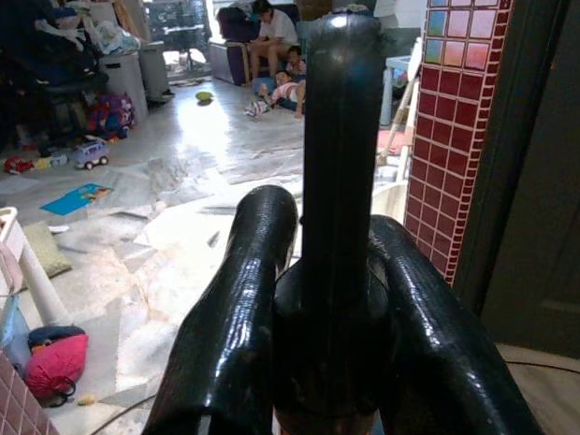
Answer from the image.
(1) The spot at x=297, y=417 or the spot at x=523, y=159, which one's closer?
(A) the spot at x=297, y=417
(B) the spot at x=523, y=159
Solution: A
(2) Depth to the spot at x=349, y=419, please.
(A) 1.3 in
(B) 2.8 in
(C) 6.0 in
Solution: B
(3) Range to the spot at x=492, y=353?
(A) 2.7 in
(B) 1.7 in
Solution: A
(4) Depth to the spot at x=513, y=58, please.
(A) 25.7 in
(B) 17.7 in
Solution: A
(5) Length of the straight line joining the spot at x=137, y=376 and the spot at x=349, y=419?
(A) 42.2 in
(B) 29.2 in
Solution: A
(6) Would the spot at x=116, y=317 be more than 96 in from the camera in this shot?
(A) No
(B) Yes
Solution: A
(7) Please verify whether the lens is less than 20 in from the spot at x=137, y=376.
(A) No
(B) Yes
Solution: A
